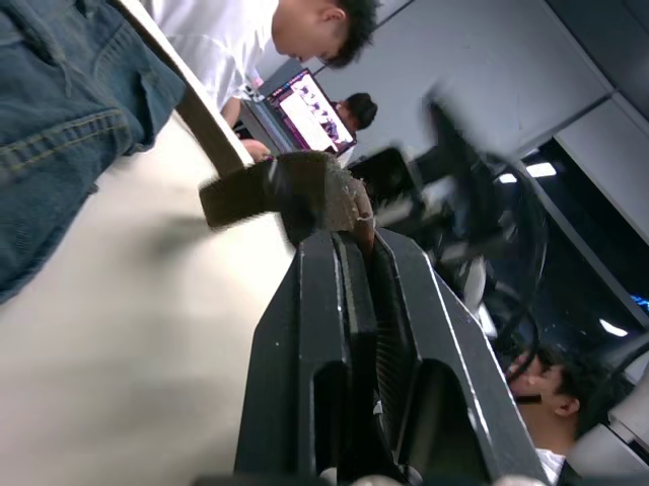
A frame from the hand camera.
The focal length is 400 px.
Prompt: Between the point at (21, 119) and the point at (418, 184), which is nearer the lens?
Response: The point at (21, 119).

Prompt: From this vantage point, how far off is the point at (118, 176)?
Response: Approx. 0.261 meters.

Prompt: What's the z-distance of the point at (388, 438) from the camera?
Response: Approx. 0.069 meters.

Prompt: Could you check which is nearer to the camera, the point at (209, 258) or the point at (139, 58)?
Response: The point at (209, 258).

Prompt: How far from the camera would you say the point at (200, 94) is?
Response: Approx. 0.497 meters.

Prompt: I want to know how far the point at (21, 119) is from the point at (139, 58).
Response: Approx. 0.219 meters.

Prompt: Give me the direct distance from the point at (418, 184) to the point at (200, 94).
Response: Approx. 0.364 meters.

